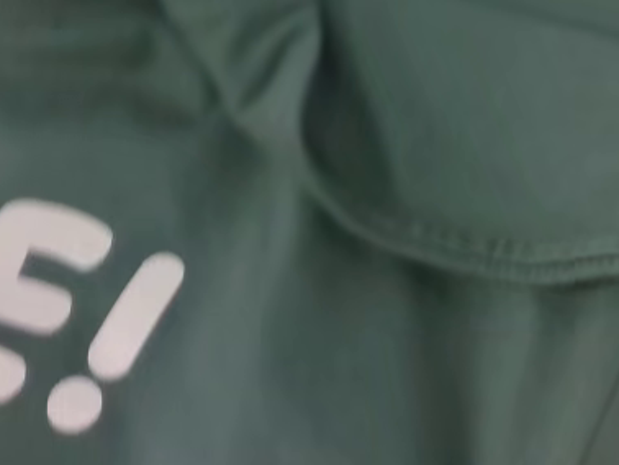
- How much distance separates the camera from the surface at 120,23?
- approx. 28.1 centimetres
- Tell me how far into the scene the surface at 90,148 sits, measured from the camera.
- approx. 26.8 centimetres
- What is the Euclidean distance between the surface at 120,23 and the surface at 365,249?
- approx. 9.9 centimetres
- Estimate depth: the surface at 45,49.
- approx. 28.1 centimetres
- Tell me how far into the scene the surface at 113,5 sits, measured from the camera.
- approx. 28.3 centimetres
- Tell me the distance from the camera to the surface at 365,249.
- approx. 24.9 centimetres
- How far apart are the surface at 452,69 and the surface at 90,148 in real space, point to point?
- approx. 9.9 centimetres
